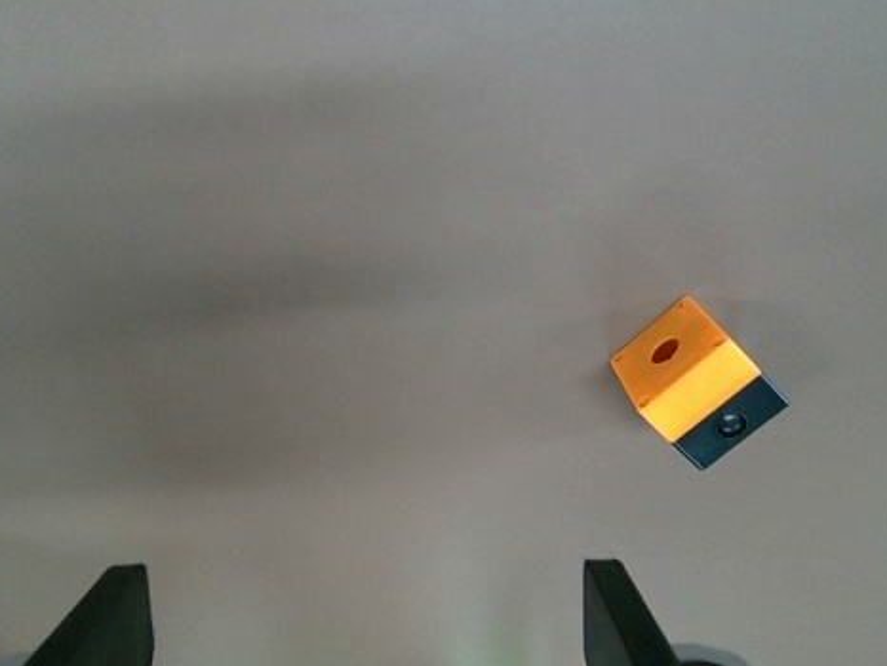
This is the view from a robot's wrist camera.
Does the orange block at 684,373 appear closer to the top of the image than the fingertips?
Yes.
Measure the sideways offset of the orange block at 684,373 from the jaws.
The side-to-side move that centers the gripper on the orange block at 684,373 is 177 mm to the right.
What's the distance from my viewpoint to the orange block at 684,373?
The distance between the camera and the orange block at 684,373 comes out to 448 mm.
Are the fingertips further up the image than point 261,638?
Yes.
